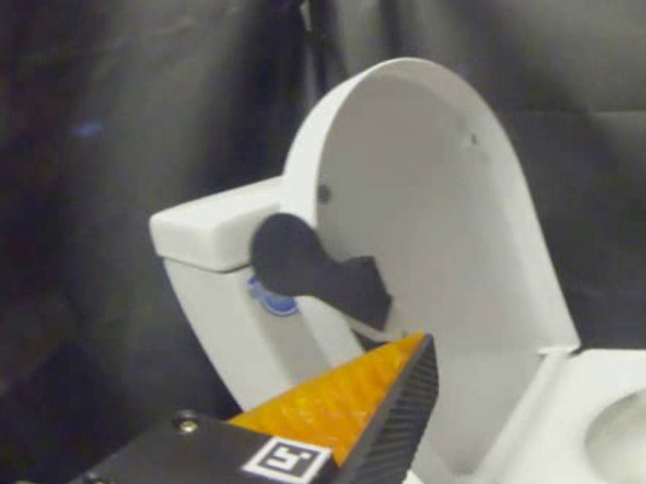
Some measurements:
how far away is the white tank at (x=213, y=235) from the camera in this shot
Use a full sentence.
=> The image puts the white tank at (x=213, y=235) at a depth of 30.6 cm.
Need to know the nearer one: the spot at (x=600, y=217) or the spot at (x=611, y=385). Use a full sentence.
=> Looking at the spot at (x=600, y=217) and the spot at (x=611, y=385), what sits nearer the lens is the spot at (x=611, y=385).
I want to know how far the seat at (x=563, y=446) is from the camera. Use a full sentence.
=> Looking through the camera, the seat at (x=563, y=446) is about 40.2 cm away.
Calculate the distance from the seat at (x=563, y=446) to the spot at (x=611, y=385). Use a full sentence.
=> A straight line from the seat at (x=563, y=446) to the spot at (x=611, y=385) would be 10.8 cm long.
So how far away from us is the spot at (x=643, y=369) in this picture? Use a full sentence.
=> Relative to the camera, the spot at (x=643, y=369) sits at a depth of 44.1 cm.
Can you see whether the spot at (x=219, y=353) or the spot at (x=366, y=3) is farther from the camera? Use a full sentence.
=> Given the spot at (x=219, y=353) and the spot at (x=366, y=3), the farther one from the lens is the spot at (x=366, y=3).
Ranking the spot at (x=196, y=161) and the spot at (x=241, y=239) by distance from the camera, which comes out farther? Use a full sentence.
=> Between the spot at (x=241, y=239) and the spot at (x=196, y=161), the one that lies farther from the camera is the spot at (x=196, y=161).
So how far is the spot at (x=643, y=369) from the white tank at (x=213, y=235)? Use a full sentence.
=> The direct distance between the spot at (x=643, y=369) and the white tank at (x=213, y=235) works out to 47.0 cm.
